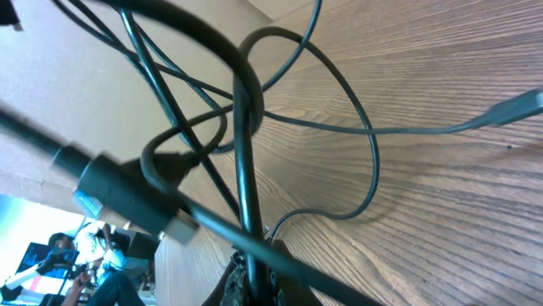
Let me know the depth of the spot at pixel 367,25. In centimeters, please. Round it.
39

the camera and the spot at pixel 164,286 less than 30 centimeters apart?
No.

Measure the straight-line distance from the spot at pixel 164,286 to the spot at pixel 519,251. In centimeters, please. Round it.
72

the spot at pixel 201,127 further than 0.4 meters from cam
Yes.

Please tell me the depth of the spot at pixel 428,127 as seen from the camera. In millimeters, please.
251

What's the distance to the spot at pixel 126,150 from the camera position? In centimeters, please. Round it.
78

